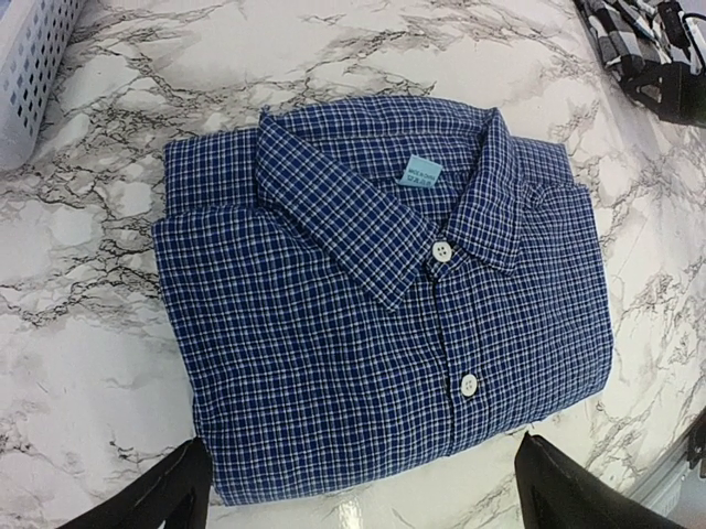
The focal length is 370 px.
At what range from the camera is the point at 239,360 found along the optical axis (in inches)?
7.31

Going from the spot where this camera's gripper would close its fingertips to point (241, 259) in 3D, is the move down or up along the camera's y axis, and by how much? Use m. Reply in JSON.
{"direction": "up", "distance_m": 0.059}

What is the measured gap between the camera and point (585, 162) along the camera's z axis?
0.304 meters

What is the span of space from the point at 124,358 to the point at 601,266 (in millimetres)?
336

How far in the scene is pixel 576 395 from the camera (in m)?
0.234

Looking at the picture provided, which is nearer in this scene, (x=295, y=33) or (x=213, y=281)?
(x=213, y=281)

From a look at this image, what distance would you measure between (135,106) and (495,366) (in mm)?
278

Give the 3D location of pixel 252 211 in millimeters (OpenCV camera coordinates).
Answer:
(-53, -30, 176)

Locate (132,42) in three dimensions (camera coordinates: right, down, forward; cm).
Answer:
(-16.0, -16.2, 19.5)

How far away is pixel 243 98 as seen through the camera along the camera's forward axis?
0.215 m

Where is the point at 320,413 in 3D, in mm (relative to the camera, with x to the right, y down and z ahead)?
(-21, 74, 184)

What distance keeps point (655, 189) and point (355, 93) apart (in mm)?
380

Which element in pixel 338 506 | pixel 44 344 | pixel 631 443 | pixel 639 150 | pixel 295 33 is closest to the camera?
pixel 44 344

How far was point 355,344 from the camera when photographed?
7.20 inches

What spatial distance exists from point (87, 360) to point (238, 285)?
0.108 meters

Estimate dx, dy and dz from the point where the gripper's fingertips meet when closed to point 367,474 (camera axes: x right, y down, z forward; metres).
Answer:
(0.003, 0.058, 0.092)

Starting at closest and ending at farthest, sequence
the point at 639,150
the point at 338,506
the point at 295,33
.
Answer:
the point at 338,506
the point at 295,33
the point at 639,150

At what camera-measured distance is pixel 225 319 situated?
181 millimetres

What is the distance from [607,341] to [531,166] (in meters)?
0.148

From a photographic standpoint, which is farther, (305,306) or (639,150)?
(639,150)

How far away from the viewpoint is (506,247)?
21.4cm

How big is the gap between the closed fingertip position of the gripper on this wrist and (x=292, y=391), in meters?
0.100

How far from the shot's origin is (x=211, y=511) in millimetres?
182

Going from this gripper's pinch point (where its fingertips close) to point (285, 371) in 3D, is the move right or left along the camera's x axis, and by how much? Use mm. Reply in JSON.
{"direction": "left", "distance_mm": 40}

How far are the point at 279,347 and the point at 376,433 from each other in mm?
68

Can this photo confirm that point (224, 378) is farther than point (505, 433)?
No

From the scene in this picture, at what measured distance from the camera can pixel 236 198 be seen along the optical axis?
0.197 meters
